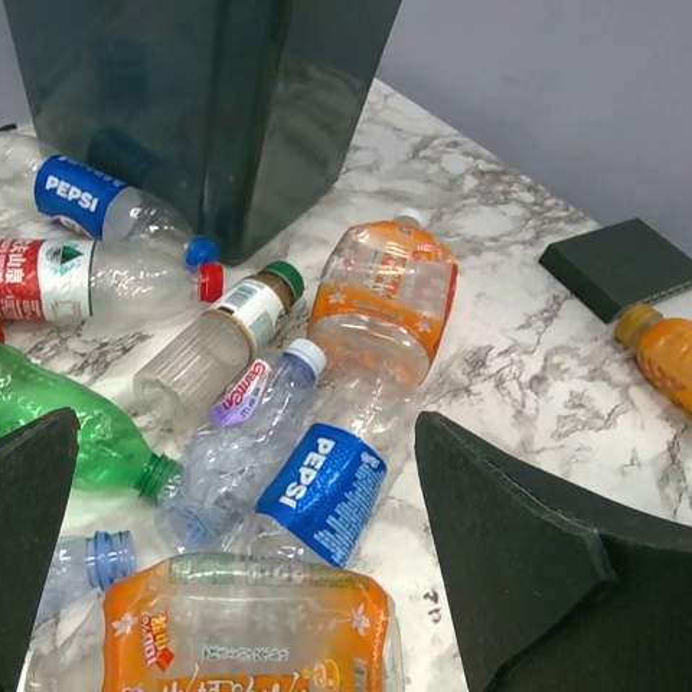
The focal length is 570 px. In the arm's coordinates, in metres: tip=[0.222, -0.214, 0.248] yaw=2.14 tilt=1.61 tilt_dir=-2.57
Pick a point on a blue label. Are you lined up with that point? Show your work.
Blue label: pixel (322, 496)
Going straight down, the gripper lands at: (206, 622)
Error right in the picture ≈ 0.066 m
Error up in the picture ≈ 0.081 m
Picture right, in the arm's axes = (cos(yaw), sin(yaw)) = (cos(2.14), sin(2.14)) = (-0.539, 0.842)
Picture up, in the arm's axes = (-sin(yaw), cos(yaw)) = (-0.842, -0.539)
Move = error right * picture right + error up * picture up = 0.066 * (-0.539, 0.842) + 0.081 * (-0.842, -0.539) = (-0.104, 0.012) m
Target = tip + move = (0.222, -0.214) + (-0.104, 0.012) = (0.118, -0.202) m
Length of the move = sqrt((-0.104)^2 + 0.012^2) = 0.105 m
Lined up (within 0.02 m)? 0.105 >= 0.02, so no
